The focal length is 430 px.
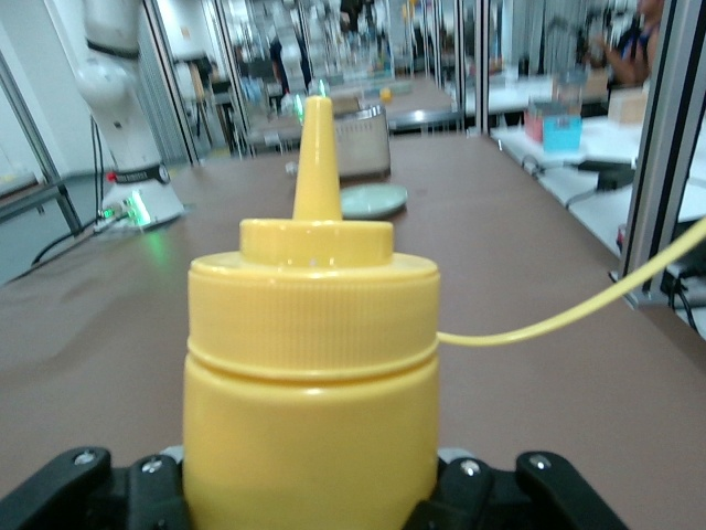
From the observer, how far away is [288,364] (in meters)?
0.09

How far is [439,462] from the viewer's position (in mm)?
114

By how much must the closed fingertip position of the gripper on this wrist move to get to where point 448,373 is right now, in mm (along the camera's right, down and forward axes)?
(117, 62, 324)

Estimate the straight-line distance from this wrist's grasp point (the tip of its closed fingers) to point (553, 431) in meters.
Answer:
0.32

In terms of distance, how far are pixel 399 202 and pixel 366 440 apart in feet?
2.94

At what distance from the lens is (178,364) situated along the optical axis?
568 mm

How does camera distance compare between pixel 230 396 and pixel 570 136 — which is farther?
pixel 570 136

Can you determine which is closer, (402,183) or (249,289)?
(249,289)

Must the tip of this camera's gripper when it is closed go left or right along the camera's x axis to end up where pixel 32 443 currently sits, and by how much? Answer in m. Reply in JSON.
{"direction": "left", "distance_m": 0.351}

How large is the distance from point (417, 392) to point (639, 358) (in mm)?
484

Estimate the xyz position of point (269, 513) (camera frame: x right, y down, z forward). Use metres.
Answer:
(-0.018, 0.052, 0.088)

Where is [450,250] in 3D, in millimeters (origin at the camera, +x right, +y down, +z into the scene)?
(171, -30, 768)

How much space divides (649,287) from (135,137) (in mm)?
1089

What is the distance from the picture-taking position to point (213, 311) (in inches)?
3.62

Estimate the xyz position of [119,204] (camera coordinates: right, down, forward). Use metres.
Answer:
(-0.596, -0.157, 1.070)

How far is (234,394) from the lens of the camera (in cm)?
8.9

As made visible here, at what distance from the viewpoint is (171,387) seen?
1.733 ft

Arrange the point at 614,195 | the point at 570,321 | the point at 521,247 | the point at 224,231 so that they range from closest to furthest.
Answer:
1. the point at 570,321
2. the point at 521,247
3. the point at 614,195
4. the point at 224,231

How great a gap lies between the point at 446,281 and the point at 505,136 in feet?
3.47

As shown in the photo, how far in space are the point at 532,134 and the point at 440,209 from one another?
2.330 feet

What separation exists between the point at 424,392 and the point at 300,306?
37 millimetres

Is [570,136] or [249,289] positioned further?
[570,136]

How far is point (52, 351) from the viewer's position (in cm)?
63.8

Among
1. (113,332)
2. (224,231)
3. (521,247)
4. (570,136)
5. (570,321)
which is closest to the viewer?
(570,321)

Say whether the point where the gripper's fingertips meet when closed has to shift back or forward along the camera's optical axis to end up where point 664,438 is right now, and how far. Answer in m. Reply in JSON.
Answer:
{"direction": "forward", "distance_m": 0.215}

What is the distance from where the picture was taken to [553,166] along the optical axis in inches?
44.67

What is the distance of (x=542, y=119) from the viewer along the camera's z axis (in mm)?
1351
